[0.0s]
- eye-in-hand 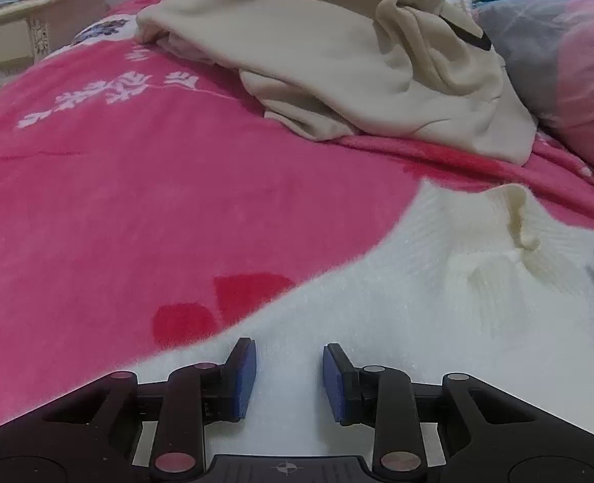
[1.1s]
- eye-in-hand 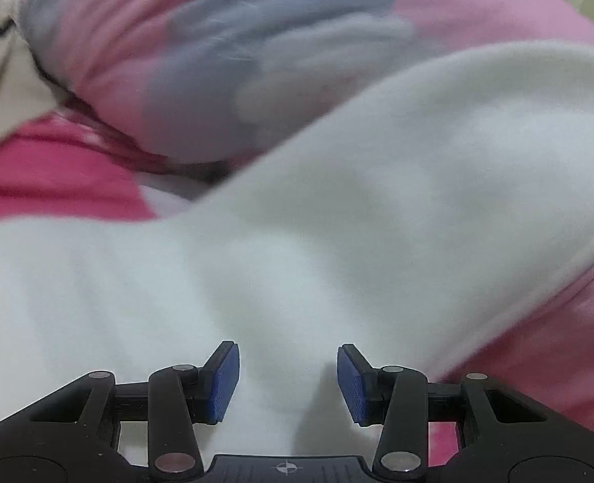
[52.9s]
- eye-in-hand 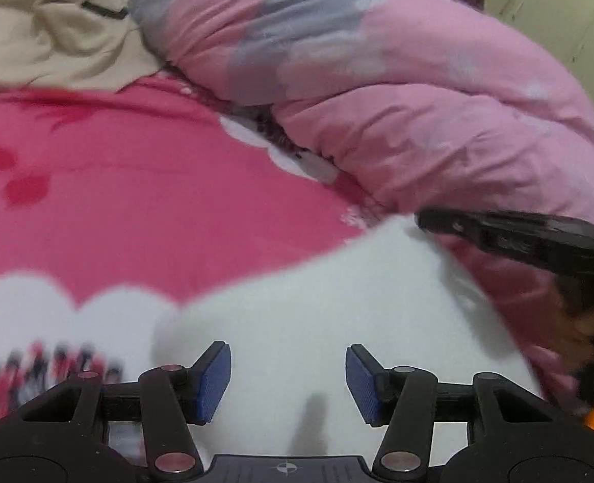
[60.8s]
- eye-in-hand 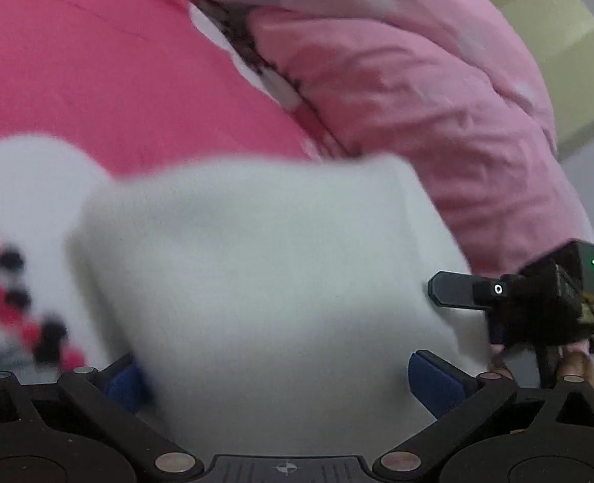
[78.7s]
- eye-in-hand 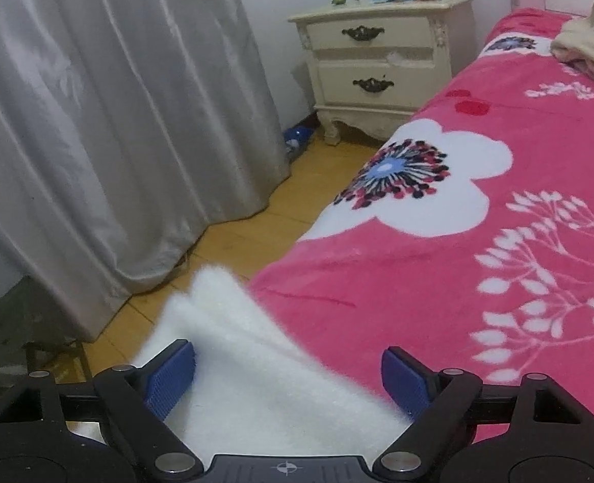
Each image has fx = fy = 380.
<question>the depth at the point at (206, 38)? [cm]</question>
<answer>98.3</answer>
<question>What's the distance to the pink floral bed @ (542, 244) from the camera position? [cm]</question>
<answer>24.2</answer>
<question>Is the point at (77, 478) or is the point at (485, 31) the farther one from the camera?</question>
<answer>point at (485, 31)</answer>
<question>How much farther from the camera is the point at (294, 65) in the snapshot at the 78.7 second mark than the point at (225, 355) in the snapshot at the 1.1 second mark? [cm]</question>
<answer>122.7</answer>
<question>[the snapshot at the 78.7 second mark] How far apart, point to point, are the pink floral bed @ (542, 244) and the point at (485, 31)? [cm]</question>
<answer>124.9</answer>
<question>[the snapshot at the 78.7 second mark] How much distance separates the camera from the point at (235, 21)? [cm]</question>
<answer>105.7</answer>
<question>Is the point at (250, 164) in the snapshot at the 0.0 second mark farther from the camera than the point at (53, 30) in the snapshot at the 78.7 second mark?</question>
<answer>No.</answer>
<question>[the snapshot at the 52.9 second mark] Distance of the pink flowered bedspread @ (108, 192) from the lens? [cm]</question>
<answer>29.5</answer>
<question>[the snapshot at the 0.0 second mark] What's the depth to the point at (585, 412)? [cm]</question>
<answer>12.6</answer>
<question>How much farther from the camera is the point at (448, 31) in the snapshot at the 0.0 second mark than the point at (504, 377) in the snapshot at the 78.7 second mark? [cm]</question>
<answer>13.0</answer>
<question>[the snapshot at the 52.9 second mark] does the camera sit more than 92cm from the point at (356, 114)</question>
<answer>No.</answer>
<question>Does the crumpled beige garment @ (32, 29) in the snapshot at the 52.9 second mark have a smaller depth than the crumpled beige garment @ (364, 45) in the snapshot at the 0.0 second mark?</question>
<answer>No.</answer>
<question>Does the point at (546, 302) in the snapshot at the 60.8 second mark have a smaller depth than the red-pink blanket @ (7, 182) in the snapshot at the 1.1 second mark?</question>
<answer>Yes.</answer>
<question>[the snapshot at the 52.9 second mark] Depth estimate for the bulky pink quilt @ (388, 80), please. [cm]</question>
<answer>38.1</answer>
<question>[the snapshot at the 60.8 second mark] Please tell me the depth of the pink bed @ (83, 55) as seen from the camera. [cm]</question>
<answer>17.5</answer>
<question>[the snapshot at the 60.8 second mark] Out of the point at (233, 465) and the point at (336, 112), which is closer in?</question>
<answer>point at (233, 465)</answer>
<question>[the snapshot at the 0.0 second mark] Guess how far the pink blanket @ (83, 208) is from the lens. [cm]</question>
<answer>19.5</answer>
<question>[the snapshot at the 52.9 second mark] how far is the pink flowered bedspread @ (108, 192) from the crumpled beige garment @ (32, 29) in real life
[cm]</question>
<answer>34.0</answer>
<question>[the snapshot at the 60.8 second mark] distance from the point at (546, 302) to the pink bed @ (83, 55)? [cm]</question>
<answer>29.9</answer>
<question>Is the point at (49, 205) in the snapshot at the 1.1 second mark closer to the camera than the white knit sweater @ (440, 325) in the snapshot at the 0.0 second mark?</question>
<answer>No.</answer>
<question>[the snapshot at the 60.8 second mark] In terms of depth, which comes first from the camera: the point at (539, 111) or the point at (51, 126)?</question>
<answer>point at (51, 126)</answer>
